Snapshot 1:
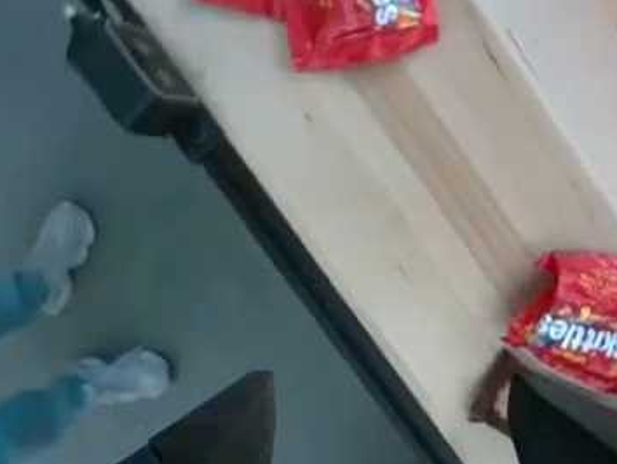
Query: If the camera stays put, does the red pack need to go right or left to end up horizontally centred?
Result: left
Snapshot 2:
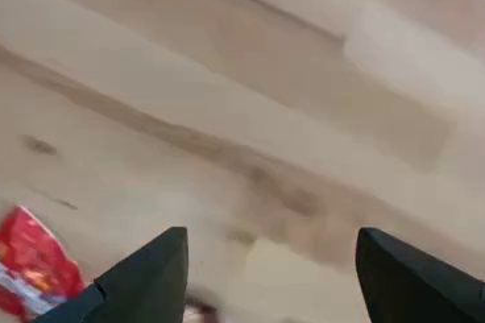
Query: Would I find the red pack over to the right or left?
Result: left
